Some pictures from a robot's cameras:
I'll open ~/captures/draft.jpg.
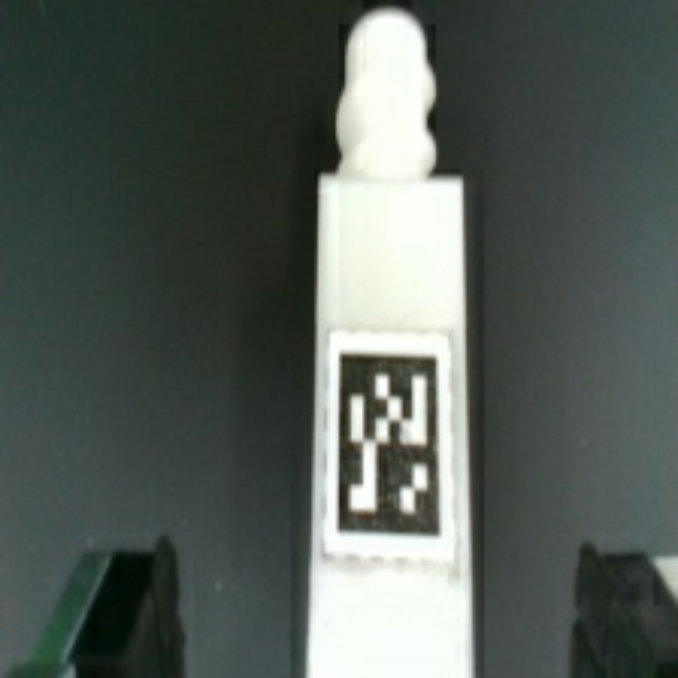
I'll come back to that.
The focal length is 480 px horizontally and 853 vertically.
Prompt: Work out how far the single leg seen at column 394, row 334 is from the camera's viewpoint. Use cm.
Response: 9.7 cm

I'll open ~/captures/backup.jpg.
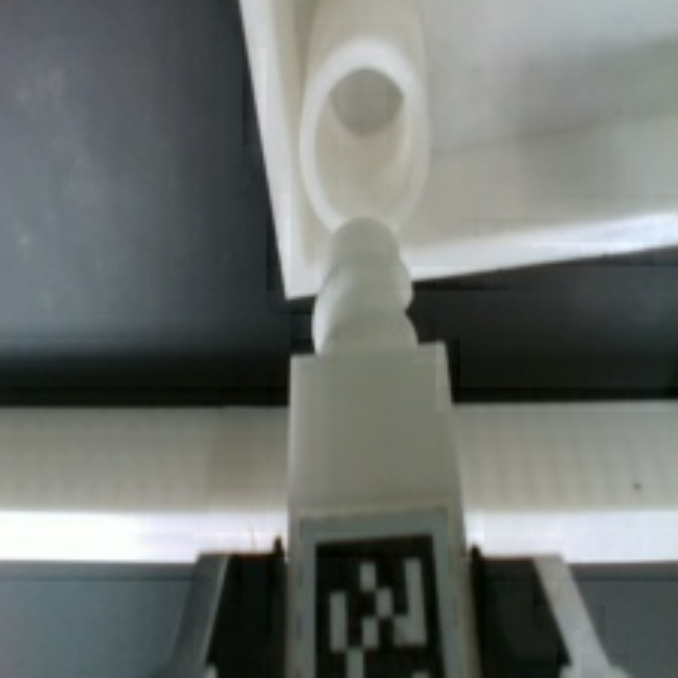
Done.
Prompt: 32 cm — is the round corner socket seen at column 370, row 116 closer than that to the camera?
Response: Yes

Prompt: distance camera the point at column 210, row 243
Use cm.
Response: 17.4 cm

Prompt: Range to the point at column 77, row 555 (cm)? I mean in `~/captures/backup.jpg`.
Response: 19.6 cm

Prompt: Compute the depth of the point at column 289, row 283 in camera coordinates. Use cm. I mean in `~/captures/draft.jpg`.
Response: 13.1 cm

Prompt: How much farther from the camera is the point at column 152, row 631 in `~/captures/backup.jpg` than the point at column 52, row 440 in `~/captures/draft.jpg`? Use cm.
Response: 16.4 cm

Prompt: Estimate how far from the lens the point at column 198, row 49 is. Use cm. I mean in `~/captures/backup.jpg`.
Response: 14.5 cm

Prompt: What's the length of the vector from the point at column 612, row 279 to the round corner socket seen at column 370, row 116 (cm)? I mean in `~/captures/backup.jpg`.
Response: 9.9 cm

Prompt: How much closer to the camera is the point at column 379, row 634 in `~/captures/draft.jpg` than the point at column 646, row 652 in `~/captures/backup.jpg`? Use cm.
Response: 19.5 cm

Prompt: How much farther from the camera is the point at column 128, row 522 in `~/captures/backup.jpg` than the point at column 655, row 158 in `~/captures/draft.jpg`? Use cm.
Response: 5.4 cm

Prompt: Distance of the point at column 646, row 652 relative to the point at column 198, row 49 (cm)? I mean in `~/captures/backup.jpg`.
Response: 30.5 cm

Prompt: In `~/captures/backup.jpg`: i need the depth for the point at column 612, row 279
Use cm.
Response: 17.7 cm

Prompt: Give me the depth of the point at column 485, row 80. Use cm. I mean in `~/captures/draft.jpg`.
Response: 13.9 cm

